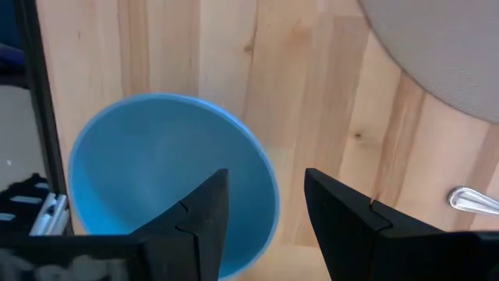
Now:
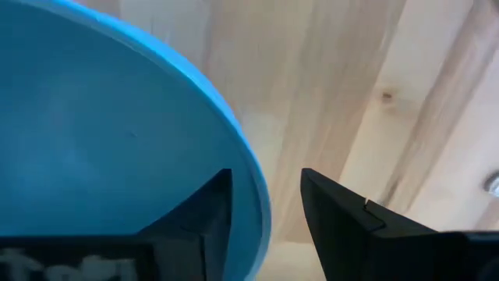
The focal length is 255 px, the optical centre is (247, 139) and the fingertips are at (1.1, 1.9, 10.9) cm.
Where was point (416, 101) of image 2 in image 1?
[378, 137]
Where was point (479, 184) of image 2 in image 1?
[442, 198]
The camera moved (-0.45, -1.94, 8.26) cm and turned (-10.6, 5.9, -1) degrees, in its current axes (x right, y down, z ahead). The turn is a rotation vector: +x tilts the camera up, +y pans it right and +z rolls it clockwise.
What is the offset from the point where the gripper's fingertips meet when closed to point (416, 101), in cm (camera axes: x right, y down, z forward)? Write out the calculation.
In image 1: (378, 137)
Lens distortion: small
Without the rotation = (378, 137) rotated by (10.6, -5.9, 1) degrees = (349, 92)
Parallax in x = 349 − 416 = -67 px
Pixels from centre = 349 − 247 = 102 px
Depth = (focal length × move right − pixels from centre × move ahead) / parallax = (255 × (-0.45) − 102 × 8.26) / (-67) = (-114.75 − 842.52) / (-67) = -957.27 / (-67) = 14.3 cm
Right of the camera = (x − centre x) × depth / focal length = (416 − 247) × 14.3 / 255 = 9.5 cm
Down from the camera = (y − centre y) × depth / focal length = (101 − 139) × 14.3 / 255 = -2.1 cm
Offset = (right, down, depth) − fingertips = (9.5, -2.1, 14.3) − (1.1, 1.9, 10.9) = (8.4, -4.0, 3.4) cm
Between the fingers? no
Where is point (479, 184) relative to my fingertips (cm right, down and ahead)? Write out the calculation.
In image 1: (442, 198)
Lens distortion: small
Without the rotation = (442, 198) rotated by (10.6, -5.9, 1) degrees = (399, 150)
Parallax in x = 399 − 479 = -80 px
Pixels from centre = 399 − 247 = 152 px
Depth = (focal length × move right − pixels from centre × move ahead) / parallax = (255 × (-0.45) − 152 × 8.26) / (-80) = (-114.75 − 1255.52) / (-80) = -1370.27 / (-80) = 17.1 cm
Right of the camera ≈ 15.8 cm
Down from the camera ≈ 3.1 cm
Offset = (right, down, depth) − fingertips = (15.8, 3.1, 17.1) − (1.1, 1.9, 10.9) = (14.7, 1.2, 6.2) cm
Between the fingers? no
